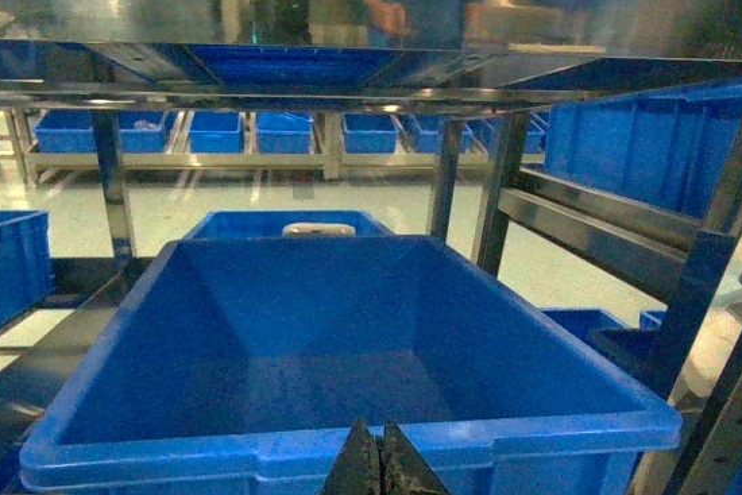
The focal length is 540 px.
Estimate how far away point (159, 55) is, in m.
0.39
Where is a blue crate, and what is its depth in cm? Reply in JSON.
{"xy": [189, 451], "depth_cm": 25.6}
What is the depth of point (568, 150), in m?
1.08
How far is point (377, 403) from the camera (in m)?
0.64
